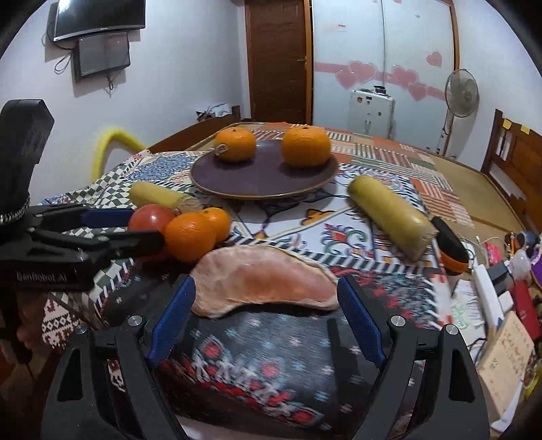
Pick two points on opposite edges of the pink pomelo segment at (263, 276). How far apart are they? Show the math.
True size: about 4.0 cm
Opposite edges: (261, 244), (265, 303)
Size in the image = sqrt((265 - 261)^2 + (303 - 244)^2) = 59 px
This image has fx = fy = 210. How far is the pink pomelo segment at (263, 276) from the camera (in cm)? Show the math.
Depth = focal length * true size / size in the image = 210 * 4.0 / 59 = 14.2 cm
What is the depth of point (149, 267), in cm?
15.9
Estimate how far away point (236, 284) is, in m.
0.129
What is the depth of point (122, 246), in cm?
10.7
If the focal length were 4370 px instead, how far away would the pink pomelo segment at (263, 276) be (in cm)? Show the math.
Depth = focal length * true size / size in the image = 4370 * 4.0 / 59 = 296.3 cm
